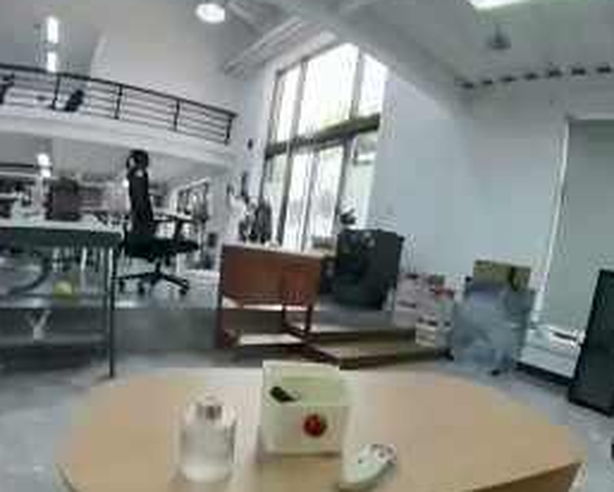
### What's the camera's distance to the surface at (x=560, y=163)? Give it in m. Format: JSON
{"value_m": 3.19}

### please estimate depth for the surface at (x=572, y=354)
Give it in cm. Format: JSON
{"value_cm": 273}

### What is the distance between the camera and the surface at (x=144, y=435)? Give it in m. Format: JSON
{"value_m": 0.44}

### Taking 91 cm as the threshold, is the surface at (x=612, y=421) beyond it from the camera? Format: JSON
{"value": true}

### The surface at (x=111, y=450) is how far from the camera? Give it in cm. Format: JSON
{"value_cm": 39}

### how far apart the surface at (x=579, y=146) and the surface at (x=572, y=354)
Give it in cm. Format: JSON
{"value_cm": 203}

